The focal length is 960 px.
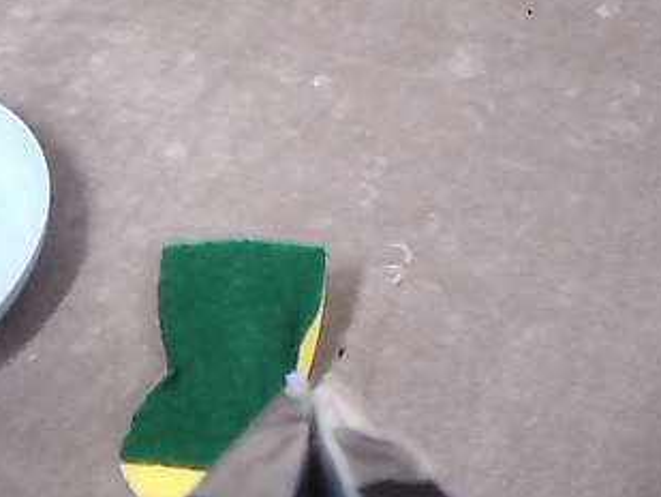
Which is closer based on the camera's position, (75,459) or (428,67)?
(75,459)

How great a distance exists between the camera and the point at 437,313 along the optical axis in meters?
0.404

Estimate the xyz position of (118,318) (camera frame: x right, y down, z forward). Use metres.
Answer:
(-0.091, 0.030, 0.412)

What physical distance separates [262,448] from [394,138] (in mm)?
372

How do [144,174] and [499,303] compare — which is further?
[144,174]

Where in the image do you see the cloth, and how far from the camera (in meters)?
(223, 354), 0.357 meters

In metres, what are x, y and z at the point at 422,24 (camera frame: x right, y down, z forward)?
(0.050, -0.123, 0.527)

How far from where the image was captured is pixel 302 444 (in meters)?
0.113

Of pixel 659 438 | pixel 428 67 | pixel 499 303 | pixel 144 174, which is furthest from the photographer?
pixel 428 67

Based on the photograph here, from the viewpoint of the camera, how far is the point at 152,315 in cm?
41.2

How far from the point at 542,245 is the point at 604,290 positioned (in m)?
0.034

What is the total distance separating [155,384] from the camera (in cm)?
36.0

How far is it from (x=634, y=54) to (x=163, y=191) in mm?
251

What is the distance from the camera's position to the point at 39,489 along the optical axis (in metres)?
0.365

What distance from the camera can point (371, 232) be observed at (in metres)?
0.434

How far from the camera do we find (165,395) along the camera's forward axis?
0.353 m

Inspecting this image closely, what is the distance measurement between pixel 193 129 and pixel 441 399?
196mm

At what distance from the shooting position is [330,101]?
49.2 centimetres
